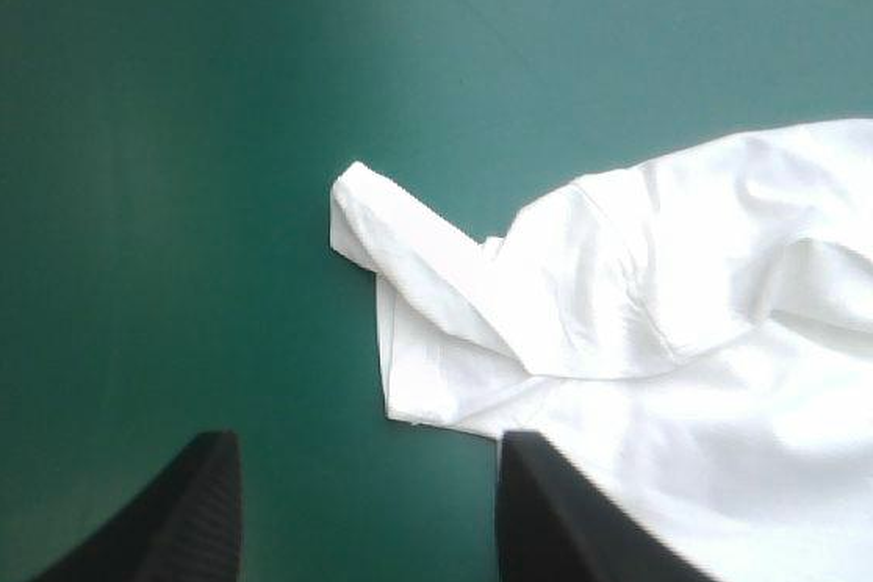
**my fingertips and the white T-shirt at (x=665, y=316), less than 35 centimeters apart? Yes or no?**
yes

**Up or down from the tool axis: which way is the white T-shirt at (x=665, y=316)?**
down

